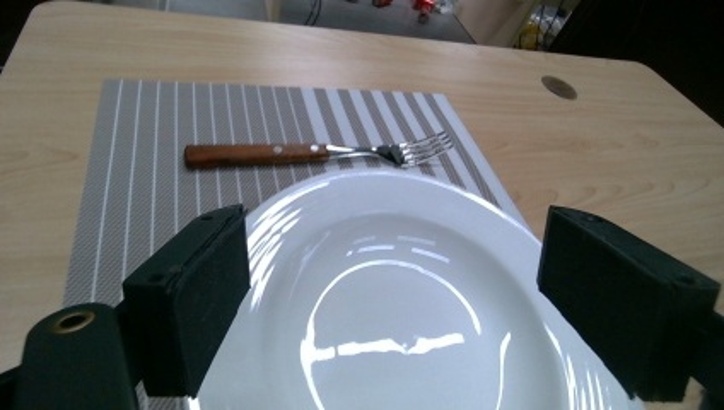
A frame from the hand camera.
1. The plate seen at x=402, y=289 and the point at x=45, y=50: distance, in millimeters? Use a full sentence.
Between the plate seen at x=402, y=289 and the point at x=45, y=50, the distance is 328 mm.
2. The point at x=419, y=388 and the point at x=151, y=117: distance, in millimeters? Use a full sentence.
Between the point at x=419, y=388 and the point at x=151, y=117, the distance is 256 mm.
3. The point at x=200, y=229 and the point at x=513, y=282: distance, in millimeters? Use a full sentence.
Between the point at x=200, y=229 and the point at x=513, y=282, the distance is 190 mm.
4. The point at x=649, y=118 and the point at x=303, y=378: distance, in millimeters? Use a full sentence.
Between the point at x=649, y=118 and the point at x=303, y=378, the distance is 534 mm.
